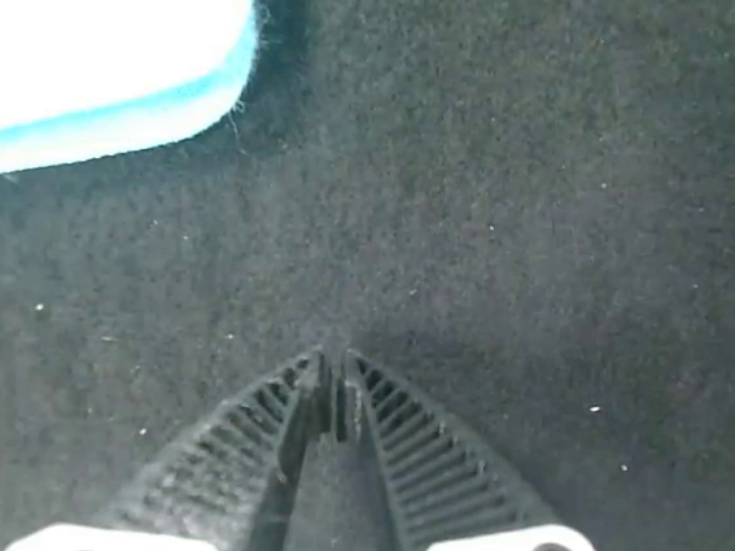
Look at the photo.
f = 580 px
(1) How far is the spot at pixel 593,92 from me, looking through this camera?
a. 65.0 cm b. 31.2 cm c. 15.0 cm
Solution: c.
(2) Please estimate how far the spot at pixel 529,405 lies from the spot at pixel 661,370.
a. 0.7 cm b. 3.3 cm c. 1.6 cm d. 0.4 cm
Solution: b.
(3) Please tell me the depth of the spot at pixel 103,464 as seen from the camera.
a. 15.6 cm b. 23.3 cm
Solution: a.
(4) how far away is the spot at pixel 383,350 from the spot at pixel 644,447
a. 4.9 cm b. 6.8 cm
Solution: b.
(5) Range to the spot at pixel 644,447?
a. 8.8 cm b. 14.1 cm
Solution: b.
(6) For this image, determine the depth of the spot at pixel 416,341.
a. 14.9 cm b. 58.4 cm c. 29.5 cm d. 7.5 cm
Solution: a.
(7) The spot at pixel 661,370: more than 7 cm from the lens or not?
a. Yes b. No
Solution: a.
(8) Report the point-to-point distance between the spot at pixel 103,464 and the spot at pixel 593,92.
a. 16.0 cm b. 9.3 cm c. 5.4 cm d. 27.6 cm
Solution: a.
